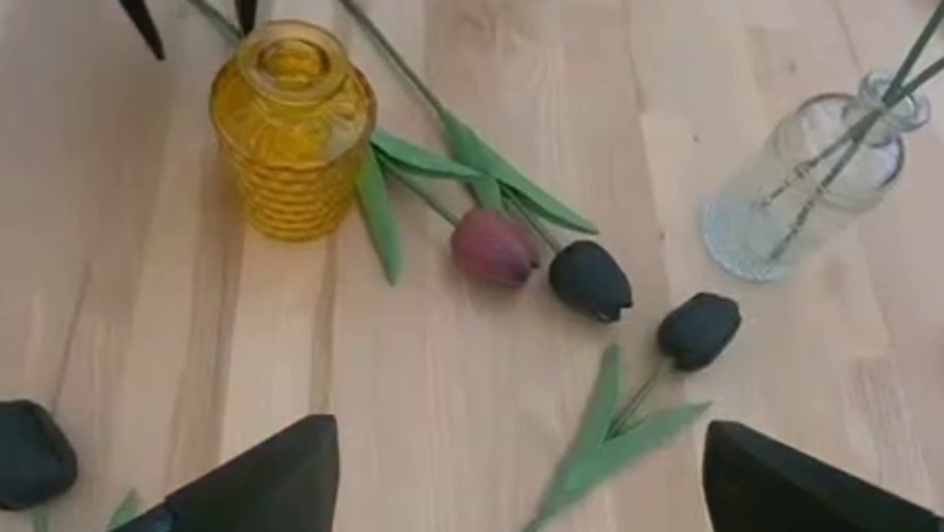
Question: How much do the fingers need to go left or right to get in line with the tulip stem at (419,191)?
Options: right 3.3 cm | left 3.3 cm
Answer: left 3.3 cm

Question: Along the gripper's pointing direction, would the near-black tulip at (586,275) lie beyond a 10 cm advance?
Options: No | Yes
Answer: Yes

Question: Distance from the end of the fingers to the dark maroon tulip at (493,242), please.
Options: 25.7 cm | 13.1 cm | 6.7 cm
Answer: 25.7 cm

Question: 18 cm forward along the gripper axis — would that still leave it short of the tulip stem at (419,191)?
Options: No | Yes
Answer: Yes

Question: Lateral offset direction of the near-black tulip at (586,275) relative to the TCP: left or right?
Options: left | right
Answer: right

